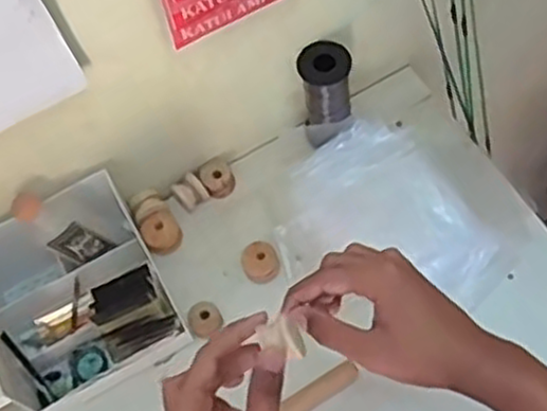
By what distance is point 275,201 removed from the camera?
755 mm

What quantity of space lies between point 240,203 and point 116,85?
7.84 inches

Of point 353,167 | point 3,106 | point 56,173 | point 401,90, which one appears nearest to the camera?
point 3,106

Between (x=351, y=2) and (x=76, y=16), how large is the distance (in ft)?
0.835

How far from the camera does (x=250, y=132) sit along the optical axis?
2.491 feet

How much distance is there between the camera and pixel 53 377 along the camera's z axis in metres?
0.689

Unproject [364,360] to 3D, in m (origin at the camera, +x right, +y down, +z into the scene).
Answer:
(0.057, 0.097, 0.489)

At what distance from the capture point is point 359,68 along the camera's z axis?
0.754 m

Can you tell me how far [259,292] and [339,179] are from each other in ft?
0.426

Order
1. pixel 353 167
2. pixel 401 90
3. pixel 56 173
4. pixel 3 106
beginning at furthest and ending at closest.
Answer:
pixel 401 90 → pixel 353 167 → pixel 56 173 → pixel 3 106

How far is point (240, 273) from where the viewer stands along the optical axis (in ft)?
2.397

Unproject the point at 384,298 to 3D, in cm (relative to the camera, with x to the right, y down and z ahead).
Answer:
(7.0, 5.8, 48.6)

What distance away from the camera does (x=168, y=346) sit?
2.322ft

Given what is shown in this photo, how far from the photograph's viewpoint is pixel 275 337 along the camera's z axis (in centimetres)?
48.5

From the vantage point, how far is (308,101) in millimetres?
735

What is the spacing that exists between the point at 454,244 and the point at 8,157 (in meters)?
0.386

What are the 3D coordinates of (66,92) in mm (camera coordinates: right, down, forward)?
(-152, -83, 577)

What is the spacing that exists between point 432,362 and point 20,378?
1.207 ft

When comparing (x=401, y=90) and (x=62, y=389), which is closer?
(x=62, y=389)

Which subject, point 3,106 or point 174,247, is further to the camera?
point 174,247

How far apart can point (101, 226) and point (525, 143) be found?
0.790 meters

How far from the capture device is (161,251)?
75.0cm

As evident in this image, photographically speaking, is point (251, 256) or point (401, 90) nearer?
point (251, 256)
